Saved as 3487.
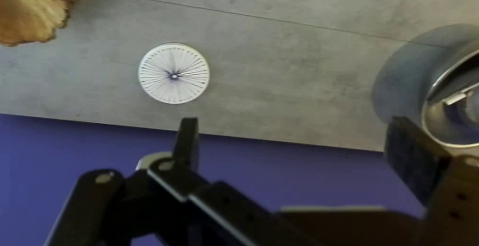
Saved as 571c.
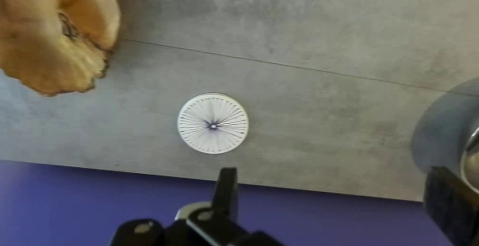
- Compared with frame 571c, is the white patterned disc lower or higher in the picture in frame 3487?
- Higher
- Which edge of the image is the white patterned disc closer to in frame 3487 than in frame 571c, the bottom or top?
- Top
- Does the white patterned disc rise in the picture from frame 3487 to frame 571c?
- No
